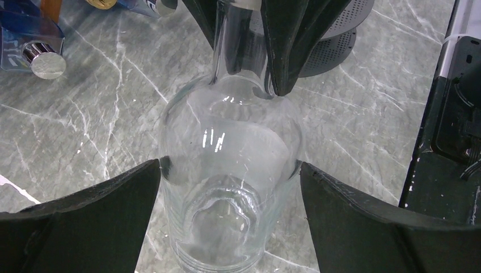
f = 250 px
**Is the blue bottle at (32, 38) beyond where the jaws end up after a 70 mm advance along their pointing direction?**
Yep

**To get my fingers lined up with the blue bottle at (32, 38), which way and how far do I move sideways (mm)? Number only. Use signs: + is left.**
227

